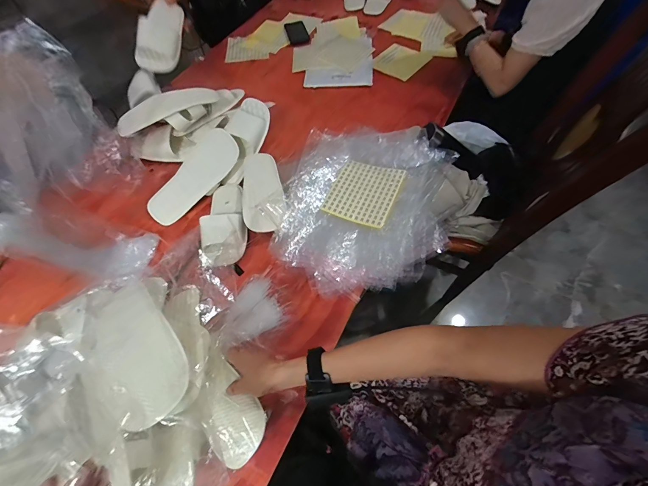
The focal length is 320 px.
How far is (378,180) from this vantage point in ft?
2.629

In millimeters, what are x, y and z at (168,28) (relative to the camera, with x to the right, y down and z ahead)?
(-442, -613, 901)

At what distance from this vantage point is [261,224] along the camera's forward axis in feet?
2.350

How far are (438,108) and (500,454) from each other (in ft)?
3.050

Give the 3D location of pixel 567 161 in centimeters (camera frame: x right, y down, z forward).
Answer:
(59.2, -19.9, 76.9)

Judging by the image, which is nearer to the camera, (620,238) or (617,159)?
(617,159)

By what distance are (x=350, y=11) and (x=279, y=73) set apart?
64.3 cm

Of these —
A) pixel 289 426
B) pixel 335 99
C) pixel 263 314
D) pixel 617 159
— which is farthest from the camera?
pixel 335 99

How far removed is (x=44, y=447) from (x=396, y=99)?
113.0cm

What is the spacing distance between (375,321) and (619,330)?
0.911m

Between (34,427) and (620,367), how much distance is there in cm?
74.9

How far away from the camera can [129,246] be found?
2.308ft

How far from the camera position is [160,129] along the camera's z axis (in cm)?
88.5

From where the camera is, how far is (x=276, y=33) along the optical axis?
1.302 metres

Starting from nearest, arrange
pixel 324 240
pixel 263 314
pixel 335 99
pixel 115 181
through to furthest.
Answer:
pixel 263 314
pixel 324 240
pixel 115 181
pixel 335 99

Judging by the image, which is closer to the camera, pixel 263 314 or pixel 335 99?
pixel 263 314

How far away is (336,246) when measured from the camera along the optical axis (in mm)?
713

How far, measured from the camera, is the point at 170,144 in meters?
0.904

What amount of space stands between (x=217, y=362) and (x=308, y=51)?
1.155 metres

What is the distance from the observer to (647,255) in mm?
1196

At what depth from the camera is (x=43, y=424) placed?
0.510 m

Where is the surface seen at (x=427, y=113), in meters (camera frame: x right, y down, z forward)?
(0.316, -0.396, 0.962)

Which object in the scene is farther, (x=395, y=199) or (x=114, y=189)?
(x=114, y=189)
